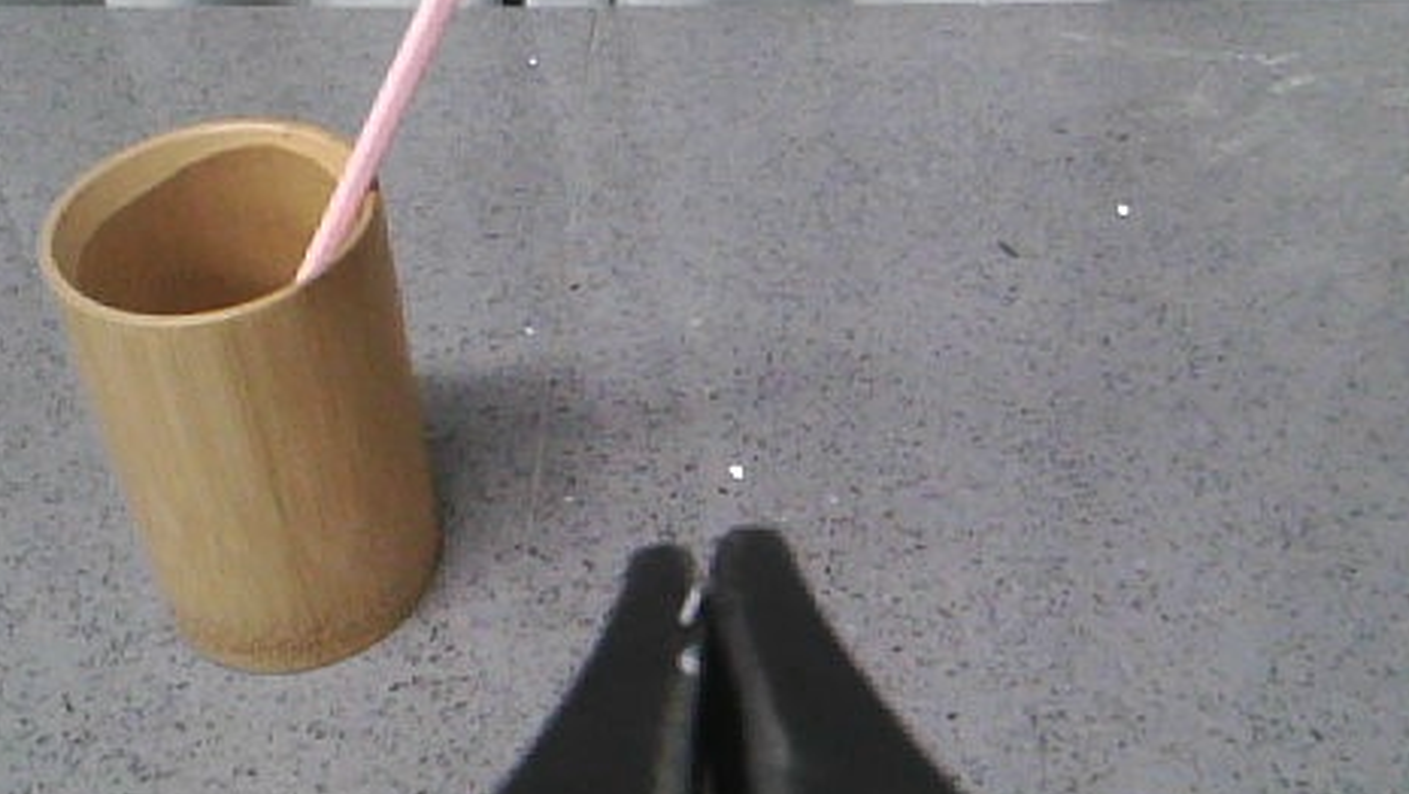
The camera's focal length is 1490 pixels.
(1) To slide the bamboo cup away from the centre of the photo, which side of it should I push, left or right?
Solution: Right
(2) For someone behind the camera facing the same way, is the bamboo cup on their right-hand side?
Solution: No
